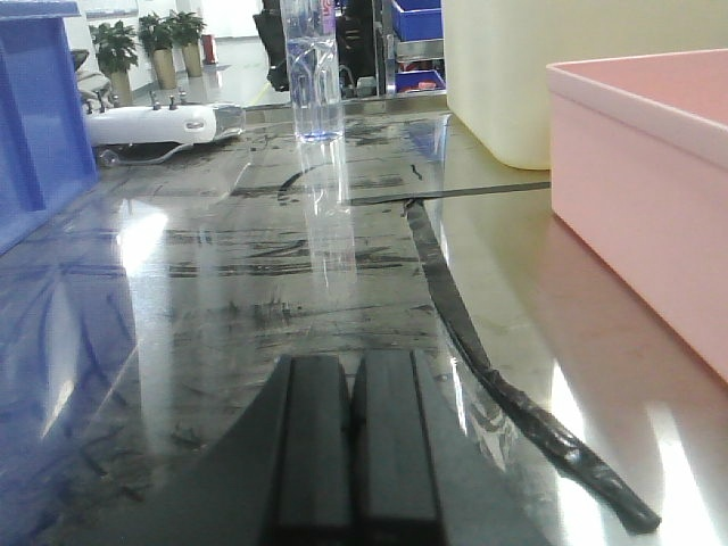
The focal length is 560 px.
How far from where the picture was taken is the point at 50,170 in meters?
0.49

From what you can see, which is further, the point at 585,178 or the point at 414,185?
the point at 414,185

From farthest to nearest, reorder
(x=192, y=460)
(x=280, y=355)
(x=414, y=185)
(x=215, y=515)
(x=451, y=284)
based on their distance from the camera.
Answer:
(x=414, y=185)
(x=451, y=284)
(x=280, y=355)
(x=192, y=460)
(x=215, y=515)

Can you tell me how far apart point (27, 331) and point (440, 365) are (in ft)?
0.76

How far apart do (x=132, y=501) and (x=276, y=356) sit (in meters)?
0.09

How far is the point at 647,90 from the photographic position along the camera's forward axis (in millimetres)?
386

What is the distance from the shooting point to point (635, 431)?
0.21m

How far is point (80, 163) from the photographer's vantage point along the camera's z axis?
54.7cm

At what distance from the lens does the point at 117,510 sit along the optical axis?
7.85 inches

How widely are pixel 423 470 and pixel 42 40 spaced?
0.52 m

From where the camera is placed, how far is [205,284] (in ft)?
1.16

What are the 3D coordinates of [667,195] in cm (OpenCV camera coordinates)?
(14.5, -2.4, 25.7)

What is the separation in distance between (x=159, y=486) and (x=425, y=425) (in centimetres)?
15.8

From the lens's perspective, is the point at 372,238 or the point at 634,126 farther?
the point at 372,238

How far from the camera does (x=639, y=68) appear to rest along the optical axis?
38.2 cm

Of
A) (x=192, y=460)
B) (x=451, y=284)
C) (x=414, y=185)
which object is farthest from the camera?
(x=414, y=185)

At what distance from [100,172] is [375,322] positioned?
44.8 centimetres

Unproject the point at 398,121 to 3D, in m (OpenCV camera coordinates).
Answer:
(0.065, -0.171, 0.752)

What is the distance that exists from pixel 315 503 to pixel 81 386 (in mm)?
232

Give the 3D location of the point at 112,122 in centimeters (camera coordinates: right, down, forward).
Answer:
(-26.3, -13.9, 62.1)

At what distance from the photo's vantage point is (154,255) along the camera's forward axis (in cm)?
40.1

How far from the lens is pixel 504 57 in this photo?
471 millimetres
